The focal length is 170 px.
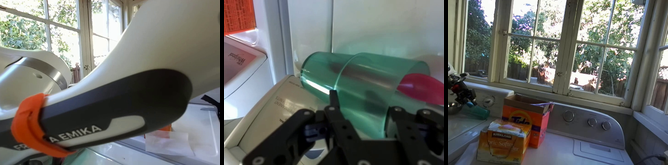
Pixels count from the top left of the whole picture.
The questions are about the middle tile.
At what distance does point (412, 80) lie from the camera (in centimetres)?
16.8

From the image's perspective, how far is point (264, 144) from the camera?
3.40 inches

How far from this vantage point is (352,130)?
0.311ft

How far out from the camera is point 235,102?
0.36 metres

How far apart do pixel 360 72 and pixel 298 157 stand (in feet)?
0.29

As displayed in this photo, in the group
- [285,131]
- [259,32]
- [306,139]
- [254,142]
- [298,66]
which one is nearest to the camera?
[285,131]

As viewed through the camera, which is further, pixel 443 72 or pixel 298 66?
pixel 298 66

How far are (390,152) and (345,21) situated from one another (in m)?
0.19

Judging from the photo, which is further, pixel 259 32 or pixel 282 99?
pixel 259 32

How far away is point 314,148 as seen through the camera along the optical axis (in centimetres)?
20.5

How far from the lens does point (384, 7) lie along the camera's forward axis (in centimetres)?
19.6

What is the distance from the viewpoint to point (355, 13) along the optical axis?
219 millimetres

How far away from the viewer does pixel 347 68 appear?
0.17 m

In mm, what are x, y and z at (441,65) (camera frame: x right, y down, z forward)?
(114, -19, 189)

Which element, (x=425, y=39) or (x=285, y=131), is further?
(x=425, y=39)

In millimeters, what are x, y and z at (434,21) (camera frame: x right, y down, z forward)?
(99, -61, 176)

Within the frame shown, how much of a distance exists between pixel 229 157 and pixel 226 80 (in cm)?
16.9

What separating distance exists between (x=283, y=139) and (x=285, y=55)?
0.34 metres

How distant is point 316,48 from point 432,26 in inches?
6.46

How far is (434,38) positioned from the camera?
182 mm

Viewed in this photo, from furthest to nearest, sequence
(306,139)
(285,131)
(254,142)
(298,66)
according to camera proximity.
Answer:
1. (298,66)
2. (254,142)
3. (306,139)
4. (285,131)

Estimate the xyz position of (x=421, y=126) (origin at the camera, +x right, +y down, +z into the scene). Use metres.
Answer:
(0.059, 0.030, 0.118)

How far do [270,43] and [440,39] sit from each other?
0.30 meters
